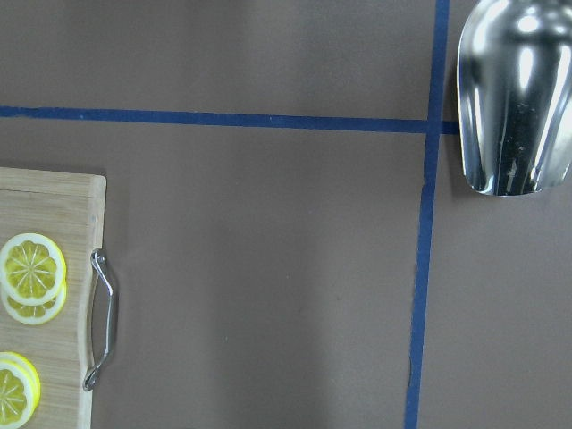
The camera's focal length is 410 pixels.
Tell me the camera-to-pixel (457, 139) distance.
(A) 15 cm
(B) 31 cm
B
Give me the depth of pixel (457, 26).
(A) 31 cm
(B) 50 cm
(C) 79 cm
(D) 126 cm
A
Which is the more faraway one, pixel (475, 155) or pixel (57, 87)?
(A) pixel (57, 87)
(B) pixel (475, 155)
A
